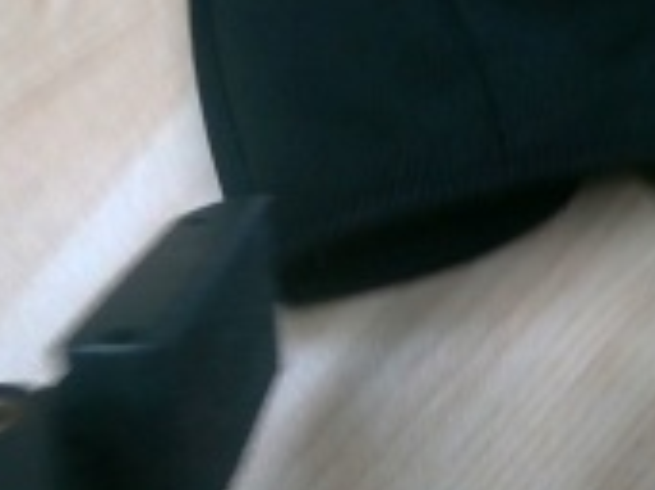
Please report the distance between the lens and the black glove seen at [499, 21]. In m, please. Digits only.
0.128
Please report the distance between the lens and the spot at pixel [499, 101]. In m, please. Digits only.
0.122
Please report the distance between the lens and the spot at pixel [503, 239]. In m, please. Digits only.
0.123
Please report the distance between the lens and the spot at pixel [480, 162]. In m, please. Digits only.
0.118
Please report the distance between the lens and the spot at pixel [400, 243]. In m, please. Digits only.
0.122
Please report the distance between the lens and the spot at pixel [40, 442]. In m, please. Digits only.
0.071
